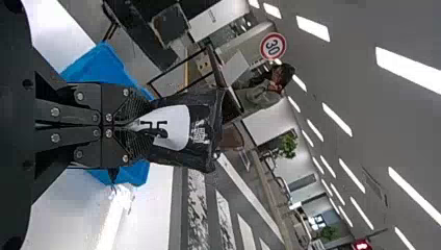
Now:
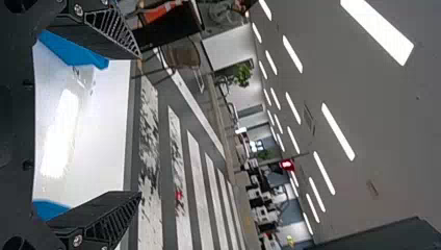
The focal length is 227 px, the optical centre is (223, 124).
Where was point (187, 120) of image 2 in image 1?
[236, 202]
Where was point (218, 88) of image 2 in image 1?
[264, 162]
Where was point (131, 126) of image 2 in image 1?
[179, 218]
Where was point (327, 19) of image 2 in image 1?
[366, 80]
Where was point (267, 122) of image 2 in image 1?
[324, 193]
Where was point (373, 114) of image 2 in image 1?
out of view
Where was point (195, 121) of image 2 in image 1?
[244, 202]
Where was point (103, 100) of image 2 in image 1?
[143, 217]
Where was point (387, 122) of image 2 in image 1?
out of view
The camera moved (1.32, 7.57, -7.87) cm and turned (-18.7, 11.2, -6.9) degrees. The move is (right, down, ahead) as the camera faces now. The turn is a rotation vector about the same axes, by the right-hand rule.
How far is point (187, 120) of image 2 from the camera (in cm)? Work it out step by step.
Same point in image 1: (236, 202)
Lens distortion: small
Without the rotation = (236, 202) rotated by (18.7, -11.2, 6.9) degrees = (187, 124)
Parallax in y = 124 - 120 = 4 px, too small to triangulate
Depth: about 425.1 cm
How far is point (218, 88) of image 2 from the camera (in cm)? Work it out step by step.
Same point in image 1: (264, 162)
Lens distortion: small
Without the rotation = (264, 162) rotated by (18.7, -11.2, 6.9) degrees = (219, 89)
Parallax in x = 219 - 218 = 1 px, too small to triangulate
Depth: about 769.3 cm
